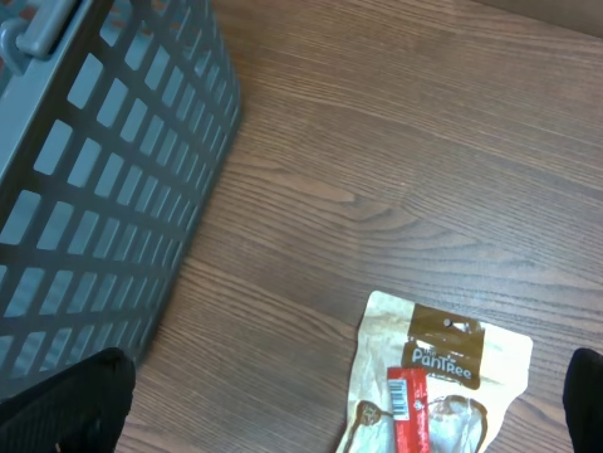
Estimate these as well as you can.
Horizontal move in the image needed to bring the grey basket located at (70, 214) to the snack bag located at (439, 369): right.
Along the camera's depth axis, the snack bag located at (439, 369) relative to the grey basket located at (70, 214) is farther.
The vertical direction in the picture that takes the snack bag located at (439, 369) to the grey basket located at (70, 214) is up.
